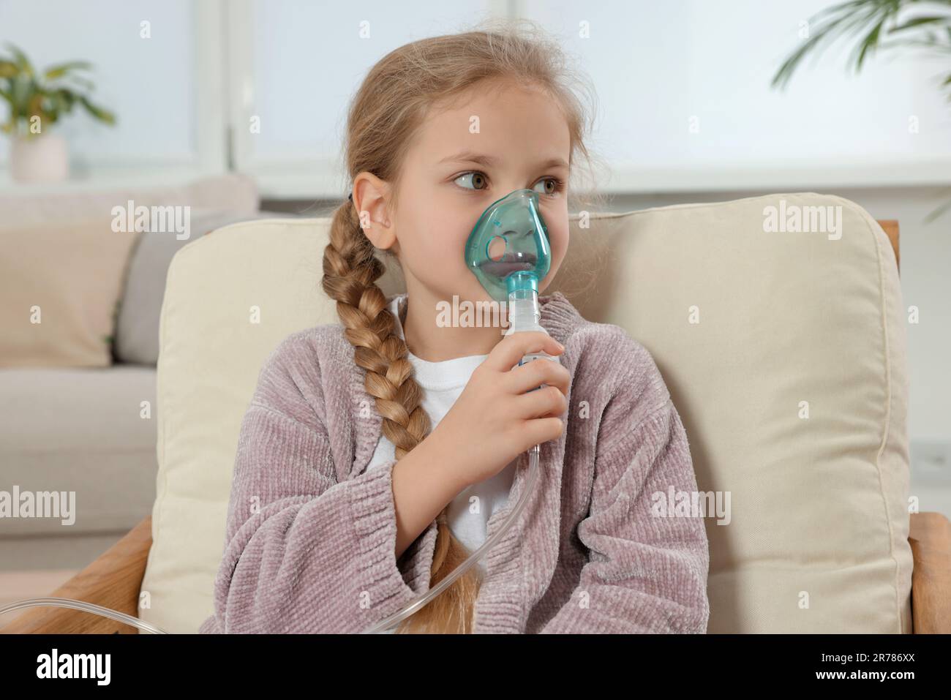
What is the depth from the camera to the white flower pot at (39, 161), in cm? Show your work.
Edge pixels: (10, 158), (69, 159)
Physical size parallel to the image plane: about 18.5 cm
Size in the image = sqrt((69 - 10)^2 + (159 - 158)^2) = 59 px
Focal length: about 890 px
Depth = focal length * physical size / size in the image = 890 * 18.5 / 59 = 279.1 cm
